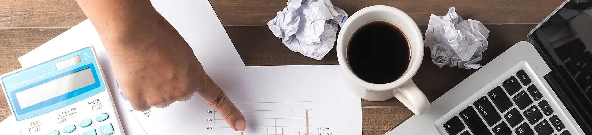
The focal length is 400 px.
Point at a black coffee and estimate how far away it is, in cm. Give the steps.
Position in the image: (379, 52)
Edge pixels: (360, 28), (398, 78)
Apparent size = √((398 - 360)² + (78 - 28)²) = 63 px
True size ≈ 6.3 cm
Depth = focal length · true size / apparent size = 400 · 6.3 / 63 = 40.0 cm
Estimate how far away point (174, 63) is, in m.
0.40
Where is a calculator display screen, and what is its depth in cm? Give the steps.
Position in the image: (55, 87)
Edge pixels: (16, 101), (92, 75)
Apparent size = √((92 - 16)² + (101 - 75)²) = 80 px
True size ≈ 9.2 cm
Depth = focal length · true size / apparent size = 400 · 9.2 / 80 = 46.0 cm
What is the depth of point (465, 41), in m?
0.43
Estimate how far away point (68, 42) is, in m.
0.48
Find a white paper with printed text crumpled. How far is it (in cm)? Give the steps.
Position in the image: (456, 41)
Edge pixels: (427, 29), (483, 51)
Apparent size = √((483 - 427)² + (51 - 29)²) = 60 px
True size ≈ 6.5 cm
Depth = focal length · true size / apparent size = 400 · 6.5 / 60 = 43.3 cm
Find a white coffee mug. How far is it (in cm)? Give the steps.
Position in the image: (404, 81)
Edge pixels: (363, 9), (416, 114)
Apparent size = √((416 - 363)² + (114 - 9)²) = 118 px
True size ≈ 10.8 cm
Depth = focal length · true size / apparent size = 400 · 10.8 / 118 = 36.6 cm
